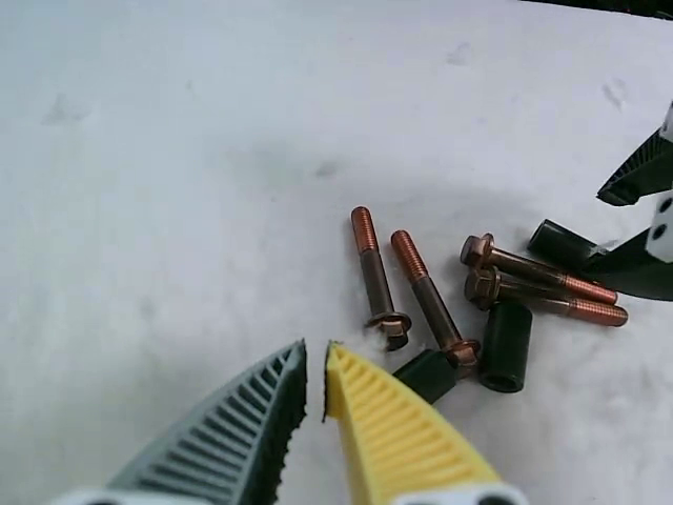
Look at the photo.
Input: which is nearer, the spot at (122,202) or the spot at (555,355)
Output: the spot at (555,355)
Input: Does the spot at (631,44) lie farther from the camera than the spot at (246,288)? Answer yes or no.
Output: yes
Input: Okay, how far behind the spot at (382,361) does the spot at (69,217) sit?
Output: 0.038 metres
